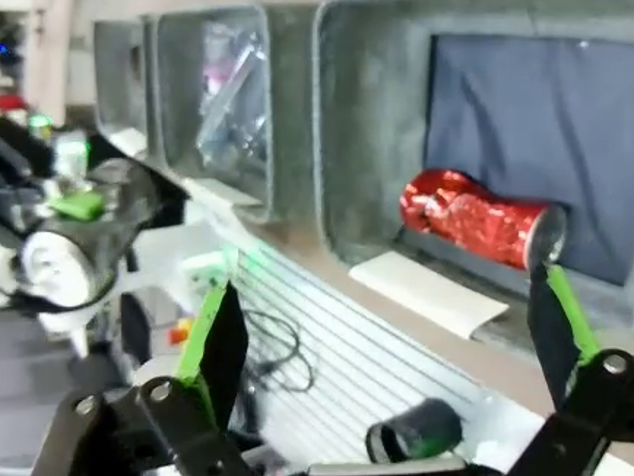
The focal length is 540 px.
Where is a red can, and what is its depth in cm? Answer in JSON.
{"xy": [517, 234], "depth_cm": 35.4}
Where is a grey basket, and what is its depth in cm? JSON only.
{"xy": [371, 38], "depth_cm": 45.1}
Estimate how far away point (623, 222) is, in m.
0.343
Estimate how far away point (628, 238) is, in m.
0.341
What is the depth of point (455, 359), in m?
0.464
